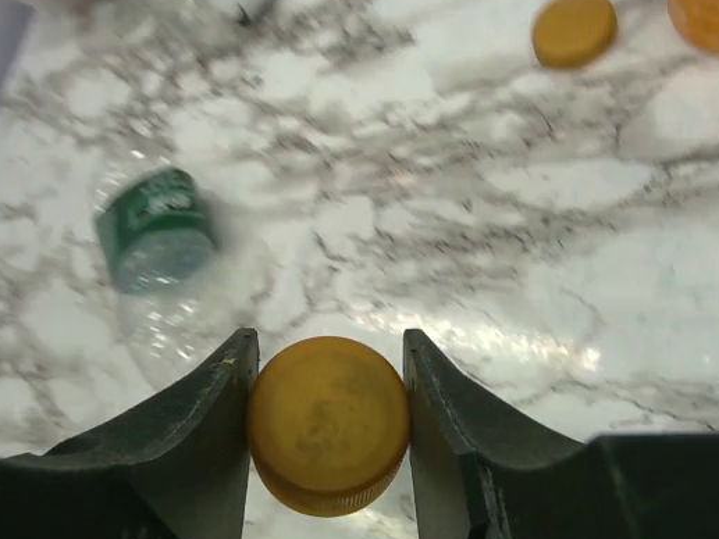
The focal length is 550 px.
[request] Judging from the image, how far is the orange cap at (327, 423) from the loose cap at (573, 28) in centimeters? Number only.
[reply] 24.1
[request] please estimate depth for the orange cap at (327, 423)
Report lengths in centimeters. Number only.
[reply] 11.9
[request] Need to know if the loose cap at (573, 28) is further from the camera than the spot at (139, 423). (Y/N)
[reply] Y
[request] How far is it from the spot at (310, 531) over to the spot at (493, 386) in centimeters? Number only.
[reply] 12.0
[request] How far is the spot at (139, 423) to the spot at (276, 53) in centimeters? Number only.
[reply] 36.1
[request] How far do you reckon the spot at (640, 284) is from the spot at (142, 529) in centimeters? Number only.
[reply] 22.2
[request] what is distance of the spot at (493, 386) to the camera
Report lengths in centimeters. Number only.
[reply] 25.1
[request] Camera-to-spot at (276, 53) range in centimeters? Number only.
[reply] 39.6
